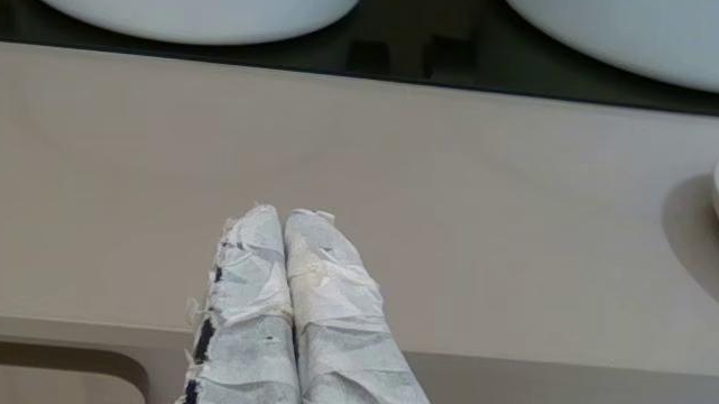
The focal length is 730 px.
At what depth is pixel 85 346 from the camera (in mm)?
335

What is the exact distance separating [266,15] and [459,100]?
0.525ft

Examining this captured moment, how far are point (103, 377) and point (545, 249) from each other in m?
0.268

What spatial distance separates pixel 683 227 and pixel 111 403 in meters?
0.379

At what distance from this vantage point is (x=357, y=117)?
536mm

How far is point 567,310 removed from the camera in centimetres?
41.9

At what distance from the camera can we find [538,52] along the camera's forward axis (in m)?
0.682

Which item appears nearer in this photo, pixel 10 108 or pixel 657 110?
pixel 10 108

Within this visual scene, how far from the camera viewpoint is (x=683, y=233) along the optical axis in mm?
507

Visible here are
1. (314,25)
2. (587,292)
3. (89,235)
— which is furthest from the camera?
(314,25)

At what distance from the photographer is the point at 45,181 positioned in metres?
0.401

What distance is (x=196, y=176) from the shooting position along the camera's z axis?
1.429 feet

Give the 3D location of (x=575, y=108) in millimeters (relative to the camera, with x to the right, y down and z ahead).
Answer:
(163, -71, 617)

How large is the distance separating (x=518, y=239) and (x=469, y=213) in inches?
1.30

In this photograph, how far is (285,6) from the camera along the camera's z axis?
1.857 feet

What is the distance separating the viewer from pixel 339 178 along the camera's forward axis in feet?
1.541

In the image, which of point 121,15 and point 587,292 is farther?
point 121,15

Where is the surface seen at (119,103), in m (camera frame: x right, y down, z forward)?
(-0.163, -0.068, 0.483)

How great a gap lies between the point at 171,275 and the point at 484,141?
269mm

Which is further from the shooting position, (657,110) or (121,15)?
(657,110)

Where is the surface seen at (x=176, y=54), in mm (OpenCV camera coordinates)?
(-139, -112, 550)

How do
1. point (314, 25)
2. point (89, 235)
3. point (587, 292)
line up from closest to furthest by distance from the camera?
point (89, 235) < point (587, 292) < point (314, 25)

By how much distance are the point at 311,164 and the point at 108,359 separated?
0.187m
